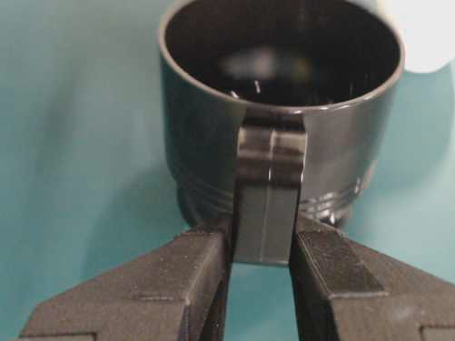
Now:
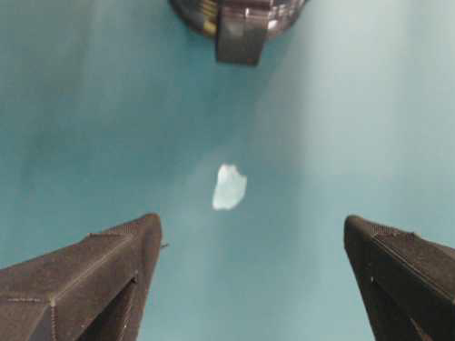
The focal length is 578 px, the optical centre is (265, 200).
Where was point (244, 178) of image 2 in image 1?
out of view
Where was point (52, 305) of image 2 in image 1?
on the gripper
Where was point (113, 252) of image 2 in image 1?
on the gripper
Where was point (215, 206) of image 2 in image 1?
out of view
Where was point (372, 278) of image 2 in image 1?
on the gripper
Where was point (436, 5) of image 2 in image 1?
out of view
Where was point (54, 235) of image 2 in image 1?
out of view
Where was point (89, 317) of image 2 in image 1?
on the gripper
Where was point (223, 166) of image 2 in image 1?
out of view
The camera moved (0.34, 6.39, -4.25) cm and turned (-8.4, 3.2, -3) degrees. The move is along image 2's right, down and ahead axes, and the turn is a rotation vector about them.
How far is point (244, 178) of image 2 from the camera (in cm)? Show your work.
Match in image 1: out of view, so can't triangulate
Estimated depth ≈ 23.7 cm
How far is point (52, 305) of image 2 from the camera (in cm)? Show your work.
Match in image 1: it moves with the camera, so can't triangulate
Estimated depth ≈ 8.8 cm
